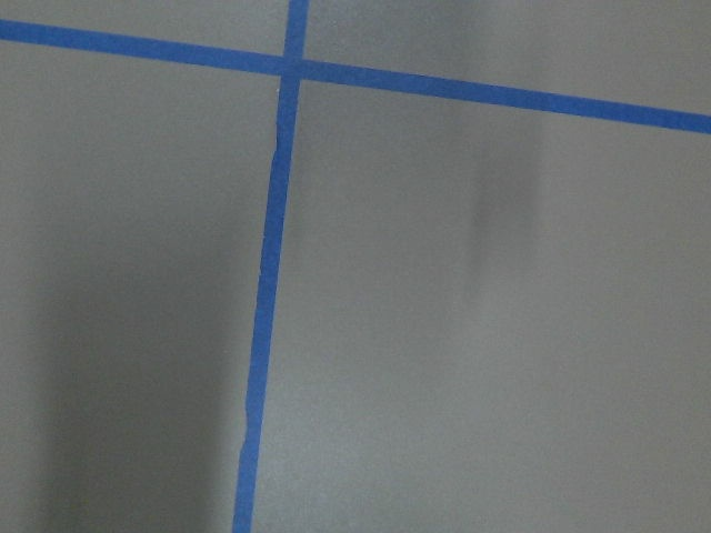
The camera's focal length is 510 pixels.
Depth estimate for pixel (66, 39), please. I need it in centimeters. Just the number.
26.0
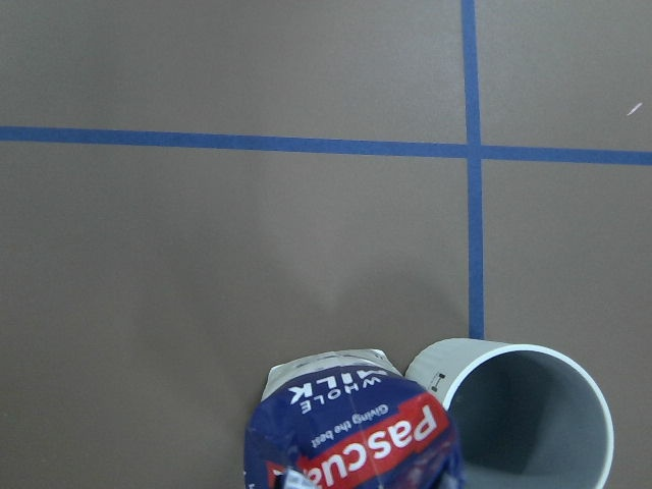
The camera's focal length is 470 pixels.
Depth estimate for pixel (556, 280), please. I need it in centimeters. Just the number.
31.9
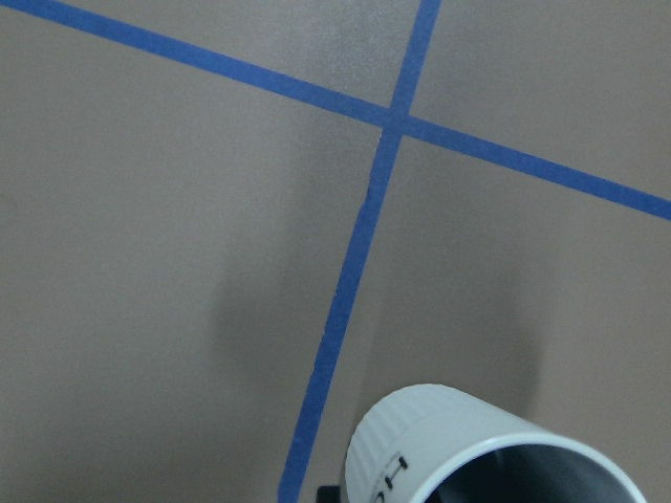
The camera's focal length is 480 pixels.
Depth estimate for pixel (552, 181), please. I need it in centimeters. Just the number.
24.6
